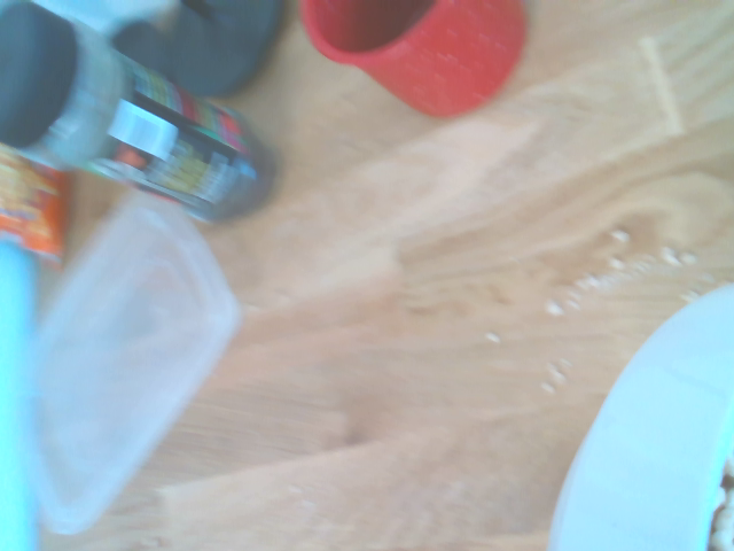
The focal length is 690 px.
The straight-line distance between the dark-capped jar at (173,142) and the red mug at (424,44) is 0.14 metres.
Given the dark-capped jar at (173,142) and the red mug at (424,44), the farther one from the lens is the dark-capped jar.
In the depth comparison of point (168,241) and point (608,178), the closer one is point (608,178).
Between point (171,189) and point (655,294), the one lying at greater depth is point (171,189).
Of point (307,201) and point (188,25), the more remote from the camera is point (188,25).
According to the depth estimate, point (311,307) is 0.39 metres from the camera.
